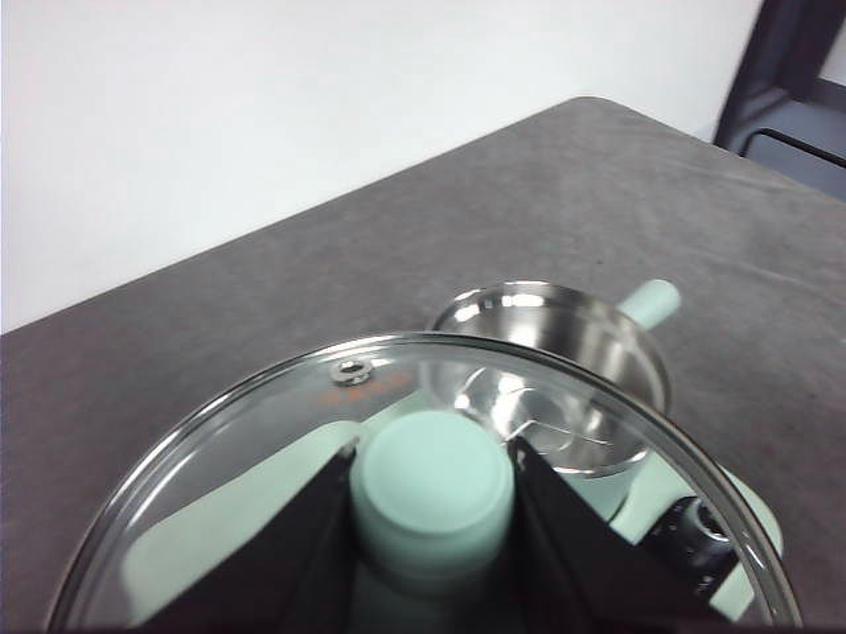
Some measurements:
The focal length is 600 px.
**Question:** Packing a shelf left to right in the order shown in the photo, does the lid at [216, 478] go in before or after the mint-green knob at [432, 476]?
**Answer:** before

**Question:** After a quarter turn counterclockwise, is the lid at [216, 478] below or above the mint-green knob at [432, 476]?
**Answer:** below

**Question:** A robot ignoring depth compares the image sizes of the mint-green knob at [432, 476] and the lid at [216, 478]. Would it underestimate or overestimate the true size of the lid at [216, 478] relative to the mint-green knob at [432, 476]?
**Answer:** underestimate

**Question:** If a background remover erased everything farther away than the nearer of the lid at [216, 478] and the mint-green knob at [432, 476], would the lid at [216, 478] survive?
**Answer:** no

